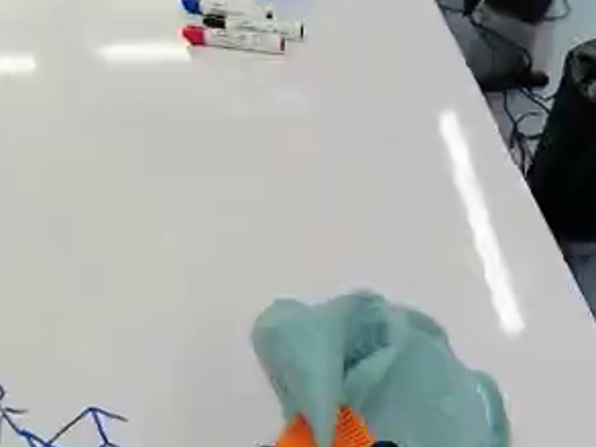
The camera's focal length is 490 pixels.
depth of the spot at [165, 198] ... 45.9 centimetres.
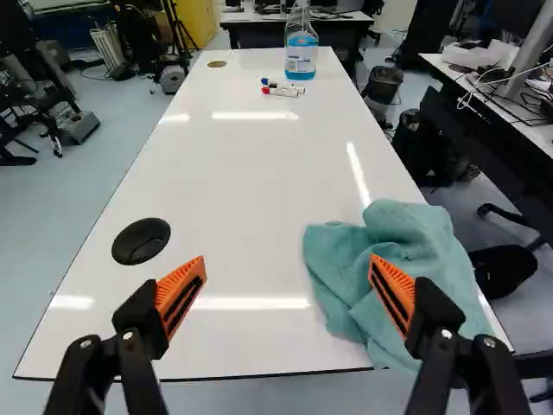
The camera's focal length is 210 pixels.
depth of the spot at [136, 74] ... 281.2 centimetres.
